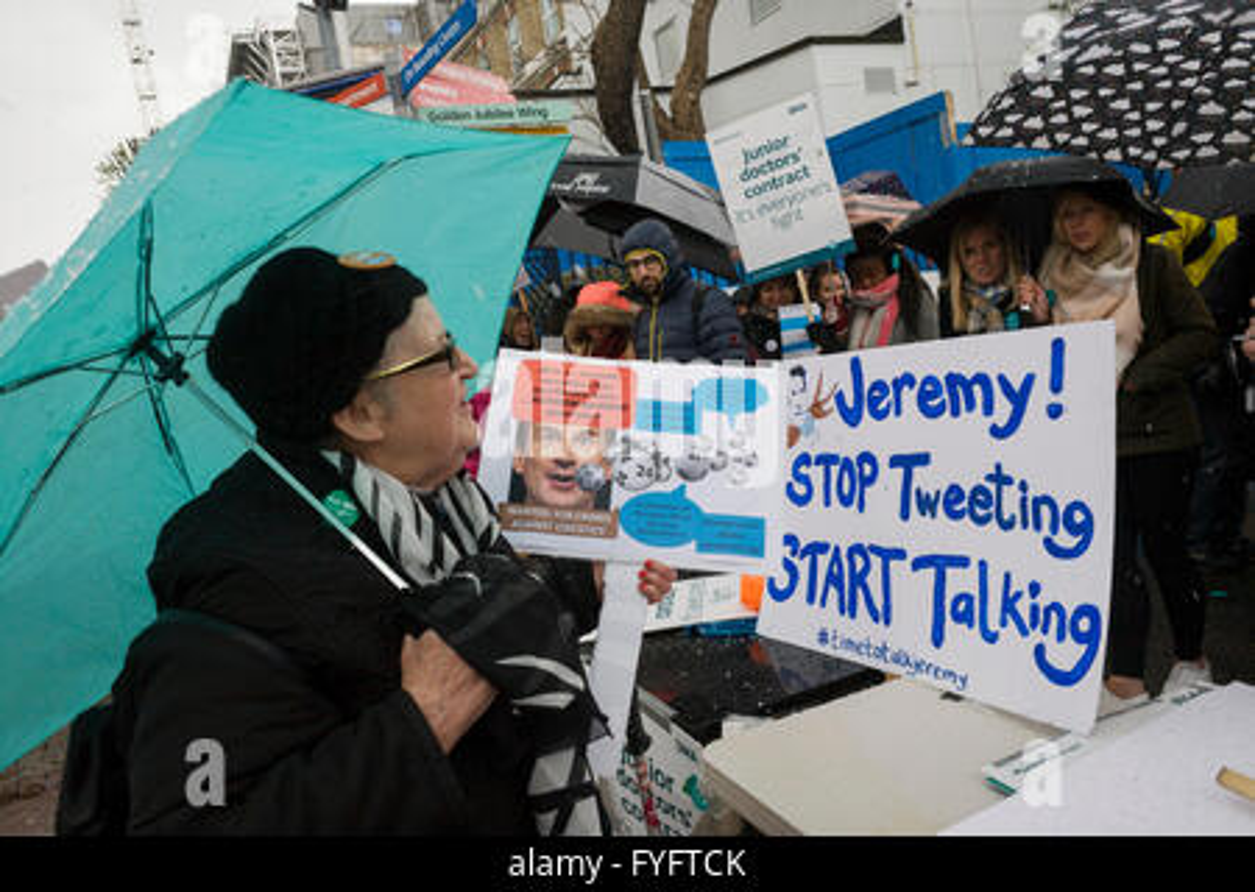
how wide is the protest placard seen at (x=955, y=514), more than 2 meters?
No
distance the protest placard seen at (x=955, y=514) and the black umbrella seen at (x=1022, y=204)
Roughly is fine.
2.3 meters
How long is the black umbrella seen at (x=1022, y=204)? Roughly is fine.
1.0 meters
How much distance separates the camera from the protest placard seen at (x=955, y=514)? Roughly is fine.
2.0 meters
